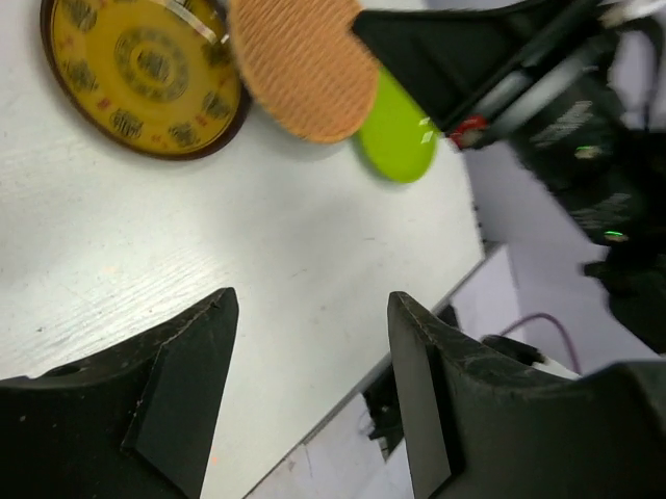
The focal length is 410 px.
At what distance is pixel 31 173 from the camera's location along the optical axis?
0.853ft

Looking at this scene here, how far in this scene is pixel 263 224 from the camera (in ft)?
1.24

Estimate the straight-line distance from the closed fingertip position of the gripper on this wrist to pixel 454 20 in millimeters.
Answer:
174

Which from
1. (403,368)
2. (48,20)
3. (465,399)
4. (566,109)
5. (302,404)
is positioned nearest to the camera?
(465,399)

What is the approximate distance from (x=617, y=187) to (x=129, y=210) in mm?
319

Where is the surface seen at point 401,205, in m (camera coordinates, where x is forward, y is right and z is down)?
(0.511, 0.095, -0.060)

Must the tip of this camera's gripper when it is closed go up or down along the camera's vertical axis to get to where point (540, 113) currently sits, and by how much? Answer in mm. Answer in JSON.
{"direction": "up", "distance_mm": 92}

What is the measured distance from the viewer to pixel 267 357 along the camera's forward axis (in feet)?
1.26

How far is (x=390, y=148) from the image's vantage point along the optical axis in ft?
1.58

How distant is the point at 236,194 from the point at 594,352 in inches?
26.01

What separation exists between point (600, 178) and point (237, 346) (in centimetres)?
29.7

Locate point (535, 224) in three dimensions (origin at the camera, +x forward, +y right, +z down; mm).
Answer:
(643, 333, -47)

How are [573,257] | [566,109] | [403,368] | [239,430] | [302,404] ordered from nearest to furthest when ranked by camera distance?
[403,368] < [566,109] < [239,430] < [302,404] < [573,257]

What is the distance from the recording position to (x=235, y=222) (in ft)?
1.18

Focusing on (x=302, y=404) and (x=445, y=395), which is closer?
(x=445, y=395)

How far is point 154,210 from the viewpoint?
312 millimetres

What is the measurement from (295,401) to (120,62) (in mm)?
329

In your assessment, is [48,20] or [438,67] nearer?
[438,67]

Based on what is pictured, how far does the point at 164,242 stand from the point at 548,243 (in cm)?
58.2

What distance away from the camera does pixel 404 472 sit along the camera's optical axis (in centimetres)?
53.4

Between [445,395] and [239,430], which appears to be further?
[239,430]

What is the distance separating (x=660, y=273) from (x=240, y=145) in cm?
31.5

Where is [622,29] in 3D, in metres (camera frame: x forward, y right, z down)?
(0.194, 0.142, -0.107)

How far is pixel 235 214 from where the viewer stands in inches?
14.13

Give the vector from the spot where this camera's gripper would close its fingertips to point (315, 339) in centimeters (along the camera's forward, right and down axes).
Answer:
(27.4, -0.4, 7.2)

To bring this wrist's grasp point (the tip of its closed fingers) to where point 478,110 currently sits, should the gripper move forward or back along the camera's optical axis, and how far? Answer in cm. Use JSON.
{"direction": "forward", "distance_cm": 6.9}

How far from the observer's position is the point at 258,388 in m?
0.38
